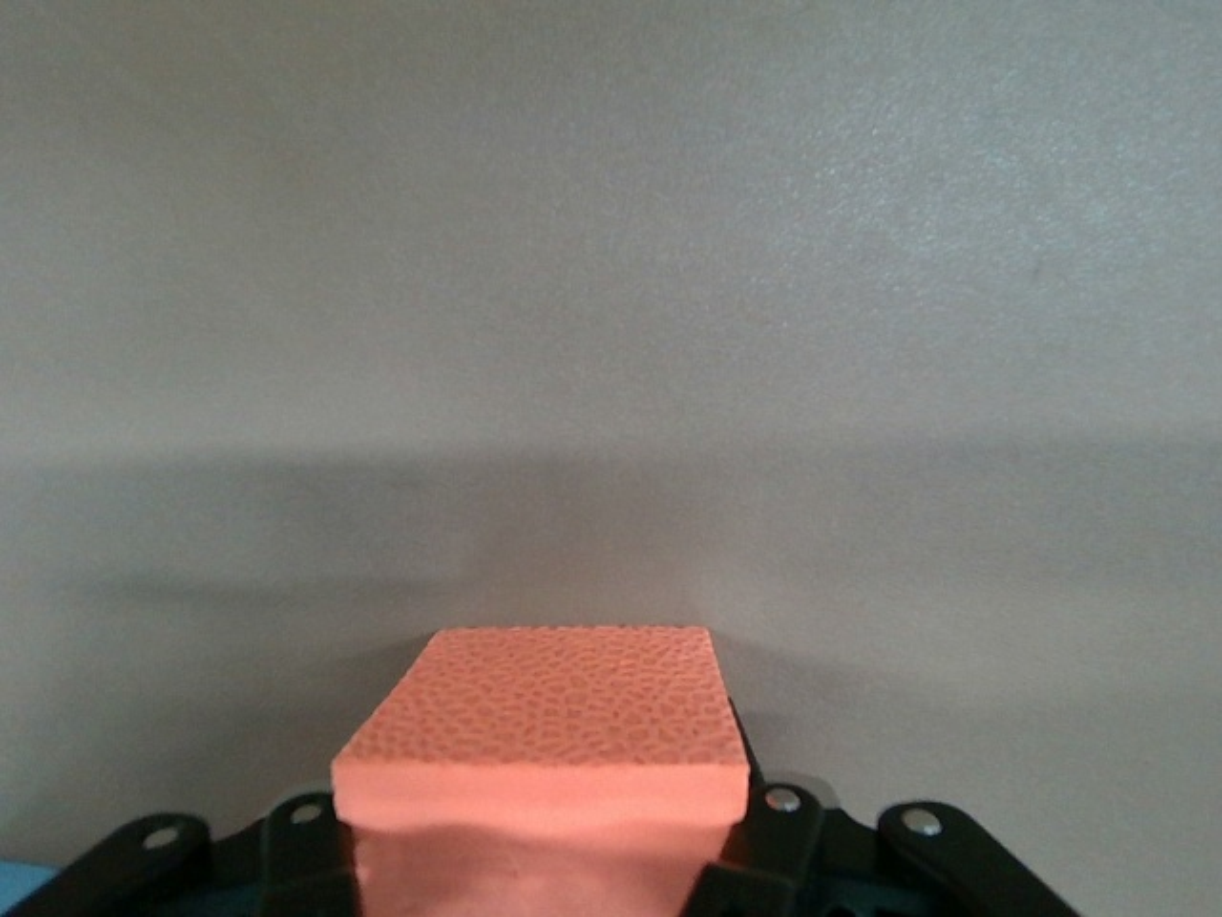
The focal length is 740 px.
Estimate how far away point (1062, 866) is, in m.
0.165
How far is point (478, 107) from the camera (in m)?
0.147
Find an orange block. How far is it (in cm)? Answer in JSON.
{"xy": [545, 768], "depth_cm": 9.9}
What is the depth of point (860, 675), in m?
0.160
